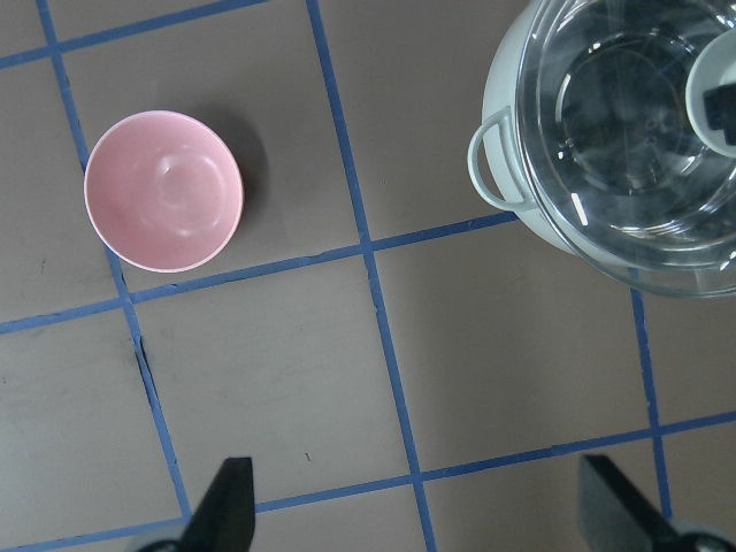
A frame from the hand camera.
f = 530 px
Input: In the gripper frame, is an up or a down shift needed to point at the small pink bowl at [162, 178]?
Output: up
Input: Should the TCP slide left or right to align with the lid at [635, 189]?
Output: right
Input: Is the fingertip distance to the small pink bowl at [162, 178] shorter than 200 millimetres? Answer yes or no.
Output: no
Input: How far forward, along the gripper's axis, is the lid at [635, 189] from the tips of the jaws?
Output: roughly 11.8 inches
